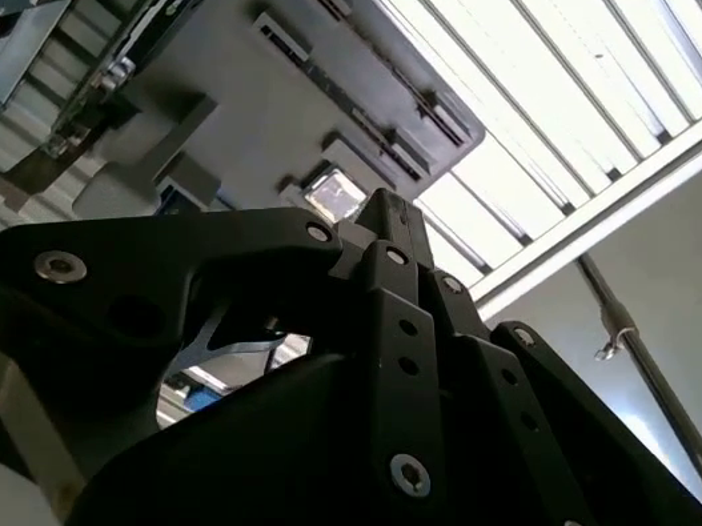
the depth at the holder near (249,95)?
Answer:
Approx. 34 centimeters.
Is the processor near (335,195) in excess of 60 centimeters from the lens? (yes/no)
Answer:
No.
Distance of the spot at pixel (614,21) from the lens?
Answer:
Approx. 31 centimeters.
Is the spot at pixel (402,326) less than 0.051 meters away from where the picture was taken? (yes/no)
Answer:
No.
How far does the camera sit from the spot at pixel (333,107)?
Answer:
Approx. 34 centimeters.
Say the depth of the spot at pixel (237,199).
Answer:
Approx. 38 centimeters.
